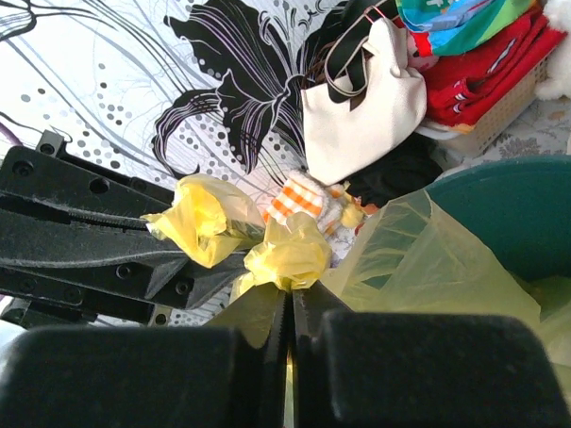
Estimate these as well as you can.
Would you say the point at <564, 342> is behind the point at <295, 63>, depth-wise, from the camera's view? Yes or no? no
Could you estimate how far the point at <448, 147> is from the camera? 628 mm
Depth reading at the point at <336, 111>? 730 mm
